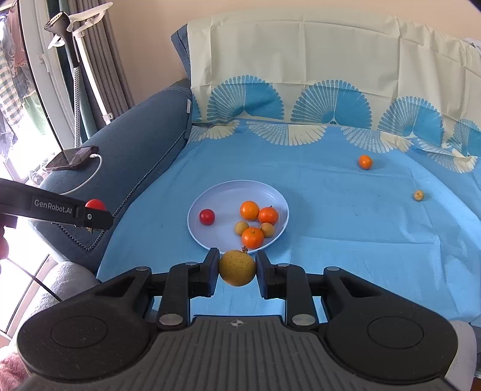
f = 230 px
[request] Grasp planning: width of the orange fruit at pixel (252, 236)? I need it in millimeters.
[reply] 37mm or so.
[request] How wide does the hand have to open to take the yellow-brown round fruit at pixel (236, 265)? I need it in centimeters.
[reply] About 2.2cm, judging by the image.
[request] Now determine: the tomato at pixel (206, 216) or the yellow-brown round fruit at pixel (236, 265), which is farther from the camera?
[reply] the tomato
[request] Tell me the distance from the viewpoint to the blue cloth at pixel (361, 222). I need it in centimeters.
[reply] About 39.7cm.
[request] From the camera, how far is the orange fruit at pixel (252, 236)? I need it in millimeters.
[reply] Roughly 376mm.
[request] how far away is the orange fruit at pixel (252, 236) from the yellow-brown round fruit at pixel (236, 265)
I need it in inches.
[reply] Just about 10.0in.
